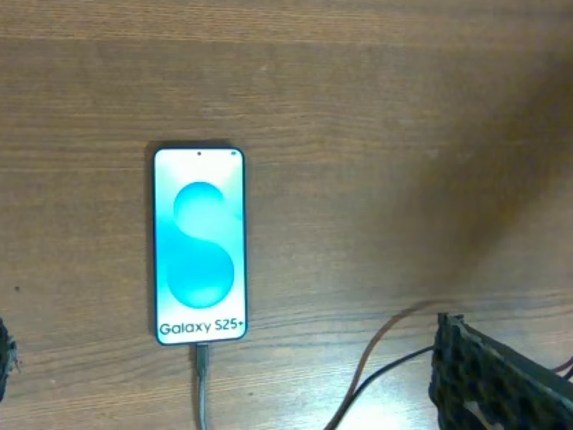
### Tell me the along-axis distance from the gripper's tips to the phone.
Around 24.4 cm

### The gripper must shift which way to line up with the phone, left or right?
Left

